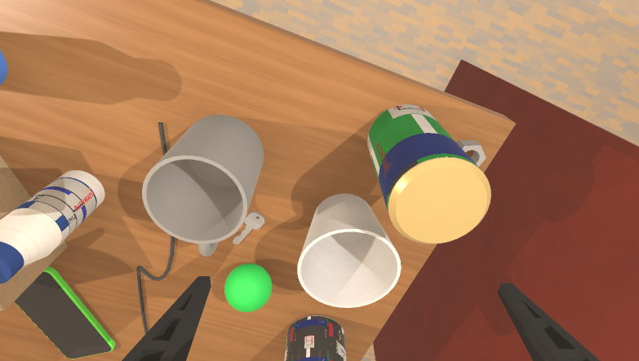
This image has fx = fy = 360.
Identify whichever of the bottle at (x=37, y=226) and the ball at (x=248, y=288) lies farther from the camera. ball
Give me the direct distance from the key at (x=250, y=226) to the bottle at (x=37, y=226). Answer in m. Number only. 0.179
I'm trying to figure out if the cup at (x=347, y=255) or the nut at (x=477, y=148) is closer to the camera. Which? nut
